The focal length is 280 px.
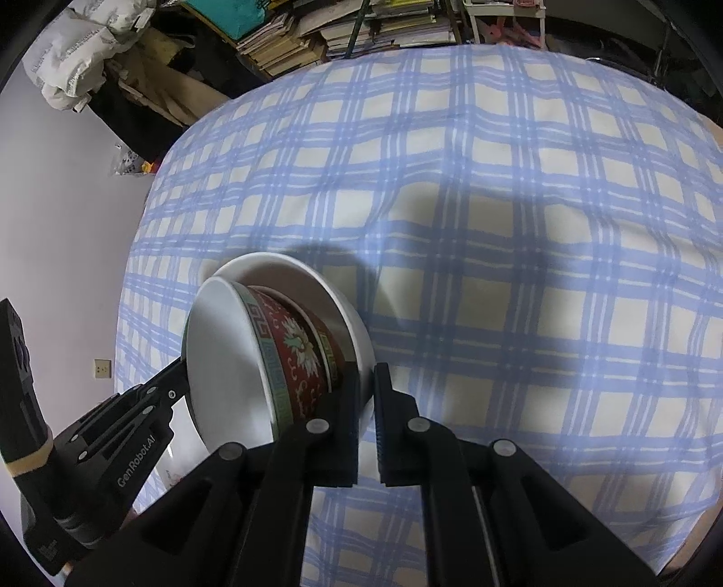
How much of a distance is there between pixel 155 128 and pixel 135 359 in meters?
0.884

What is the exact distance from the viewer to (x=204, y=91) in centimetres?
65.5

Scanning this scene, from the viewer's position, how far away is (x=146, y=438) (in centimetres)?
8.5

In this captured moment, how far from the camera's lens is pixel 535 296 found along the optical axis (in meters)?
0.135

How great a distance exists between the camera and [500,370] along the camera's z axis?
14.0cm

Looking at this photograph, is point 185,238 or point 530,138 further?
point 185,238

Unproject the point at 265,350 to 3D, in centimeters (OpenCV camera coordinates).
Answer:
(-3.6, 1.9, 10.0)

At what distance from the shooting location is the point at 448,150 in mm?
162

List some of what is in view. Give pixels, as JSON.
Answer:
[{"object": "white wall", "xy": [68, 203]}]

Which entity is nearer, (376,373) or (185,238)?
(376,373)

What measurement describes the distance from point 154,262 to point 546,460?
1.477ft

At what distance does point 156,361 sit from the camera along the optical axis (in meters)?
0.274

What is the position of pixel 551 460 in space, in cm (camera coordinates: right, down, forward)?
(11.5, 9.6, 11.7)

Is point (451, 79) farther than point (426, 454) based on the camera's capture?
Yes

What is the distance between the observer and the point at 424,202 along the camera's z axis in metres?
0.165

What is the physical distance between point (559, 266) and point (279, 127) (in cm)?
27.7

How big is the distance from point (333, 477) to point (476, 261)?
0.435 ft

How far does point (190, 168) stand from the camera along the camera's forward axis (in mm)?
309
